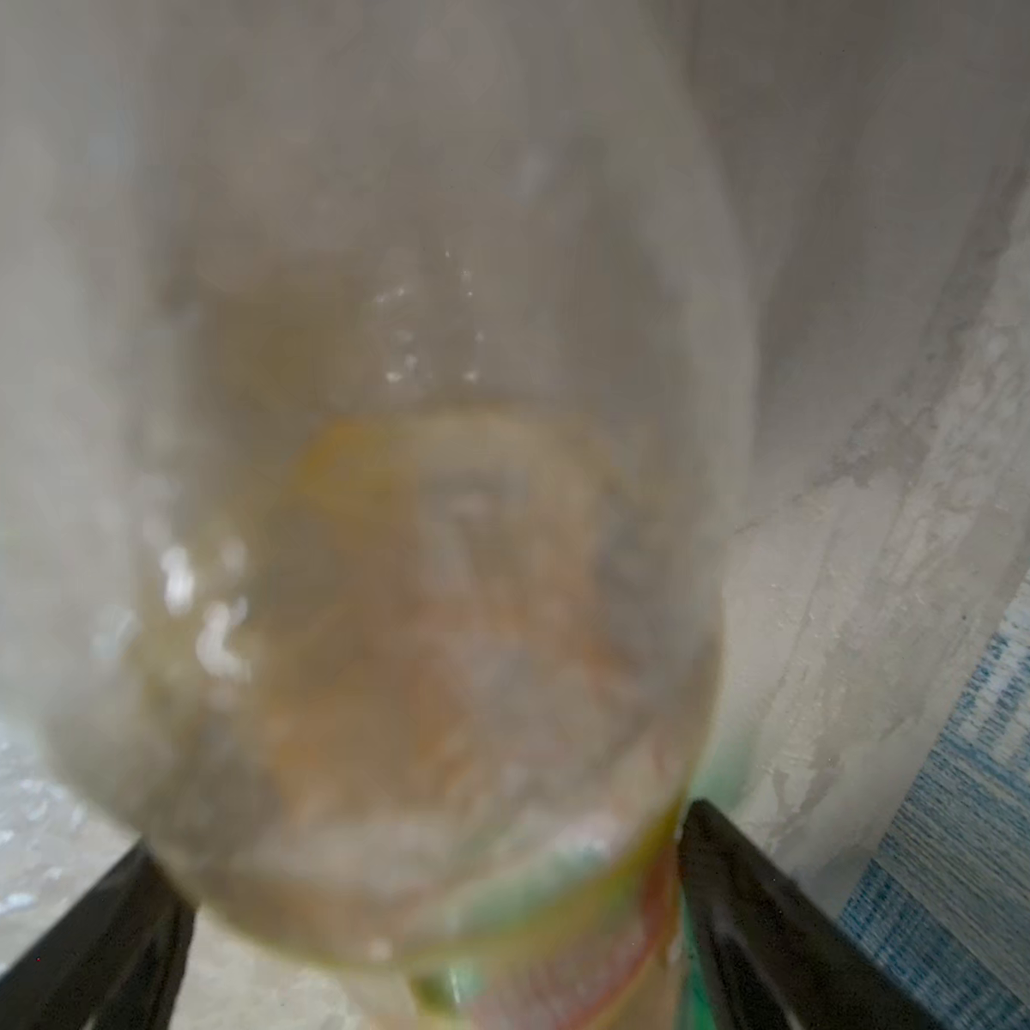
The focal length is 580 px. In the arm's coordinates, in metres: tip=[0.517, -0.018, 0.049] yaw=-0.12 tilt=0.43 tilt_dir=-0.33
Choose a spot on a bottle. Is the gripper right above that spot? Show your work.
Bottle: at (293, 327)
Going straight down, the gripper lands at: (377, 697)
Offset right in the image: about -0.008 m
Offset up in the image: about 0.071 m
Image right, in the arm's axes = (cos(yaw), sin(yaw)) = (cos(-0.12), sin(-0.12)) = (0.993, -0.120)
Image up, in the arm's axes = (-sin(yaw), cos(yaw)) = (0.120, 0.993)
Move = offset right * image right + offset up * image up = -0.008 * (0.993, -0.120) + 0.071 * (0.120, 0.993) = (0.001, 0.071) m
Target = tip + move = (0.517, -0.018) + (0.001, 0.071) = (0.518, 0.053) m
Distance to move = sqrt(0.001^2 + 0.071^2) = 0.071 m
Lined up (within 0.02 m)? 0.071 >= 0.02, so no
